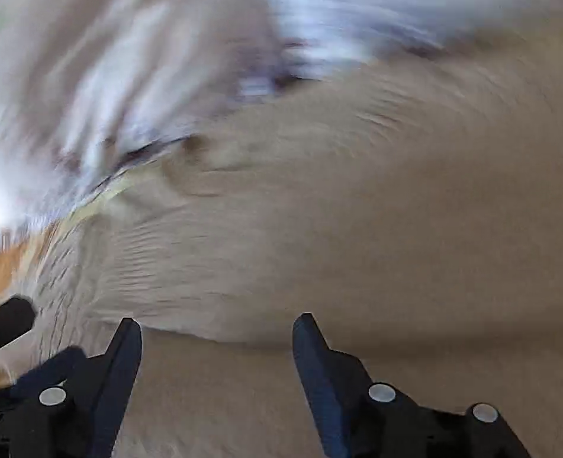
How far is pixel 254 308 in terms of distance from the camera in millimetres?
205

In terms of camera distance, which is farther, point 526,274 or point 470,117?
point 470,117

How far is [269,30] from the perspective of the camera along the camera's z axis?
0.810ft

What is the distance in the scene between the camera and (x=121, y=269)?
0.284 m

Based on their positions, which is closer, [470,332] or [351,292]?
[470,332]

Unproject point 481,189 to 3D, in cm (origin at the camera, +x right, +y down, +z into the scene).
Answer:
(10.6, -2.0, 17.0)

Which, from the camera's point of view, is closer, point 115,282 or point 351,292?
point 351,292

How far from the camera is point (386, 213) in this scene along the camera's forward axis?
0.635ft

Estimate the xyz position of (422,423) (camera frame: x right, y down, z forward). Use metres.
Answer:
(0.035, 0.044, 0.071)

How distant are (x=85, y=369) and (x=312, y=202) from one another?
168 mm

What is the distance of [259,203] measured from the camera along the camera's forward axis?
0.804 feet

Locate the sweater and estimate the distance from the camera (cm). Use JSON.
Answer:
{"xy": [395, 262], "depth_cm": 17.8}

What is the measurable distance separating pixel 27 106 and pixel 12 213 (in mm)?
182

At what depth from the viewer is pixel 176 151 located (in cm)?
30.4

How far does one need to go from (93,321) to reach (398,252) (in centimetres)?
24.5

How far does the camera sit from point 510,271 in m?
0.145

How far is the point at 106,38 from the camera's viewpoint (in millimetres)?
238

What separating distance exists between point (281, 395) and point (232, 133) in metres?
0.203
